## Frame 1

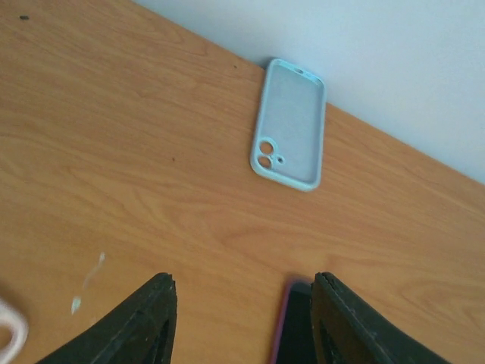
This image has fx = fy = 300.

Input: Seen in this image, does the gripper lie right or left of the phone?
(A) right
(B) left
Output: B
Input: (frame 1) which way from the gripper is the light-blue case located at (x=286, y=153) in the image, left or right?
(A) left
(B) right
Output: B
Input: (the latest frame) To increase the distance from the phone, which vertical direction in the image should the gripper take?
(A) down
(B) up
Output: B
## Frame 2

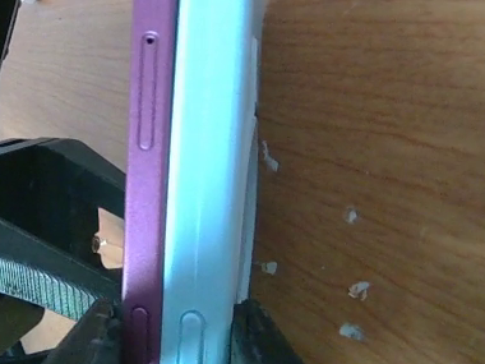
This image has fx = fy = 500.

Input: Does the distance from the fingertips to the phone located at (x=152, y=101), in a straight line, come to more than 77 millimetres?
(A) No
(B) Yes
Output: A
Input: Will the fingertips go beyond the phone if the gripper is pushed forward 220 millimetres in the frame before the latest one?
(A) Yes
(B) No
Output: A
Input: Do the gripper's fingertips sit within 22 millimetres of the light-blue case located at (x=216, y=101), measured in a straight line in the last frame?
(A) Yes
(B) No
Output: B
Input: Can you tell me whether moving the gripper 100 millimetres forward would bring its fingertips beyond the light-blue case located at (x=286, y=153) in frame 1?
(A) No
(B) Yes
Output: A
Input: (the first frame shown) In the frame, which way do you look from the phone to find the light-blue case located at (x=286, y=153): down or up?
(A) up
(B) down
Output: A
